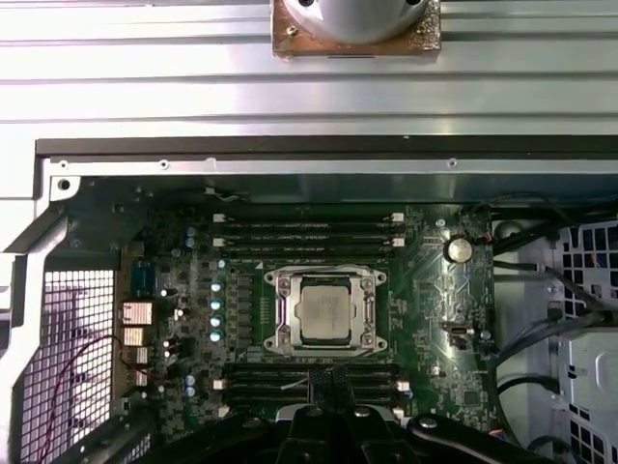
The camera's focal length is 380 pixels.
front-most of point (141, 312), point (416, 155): point (416, 155)
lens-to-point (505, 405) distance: 32.7 cm
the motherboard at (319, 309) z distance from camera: 31.6 cm
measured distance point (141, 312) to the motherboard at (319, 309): 14.0 cm
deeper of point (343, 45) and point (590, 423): point (343, 45)
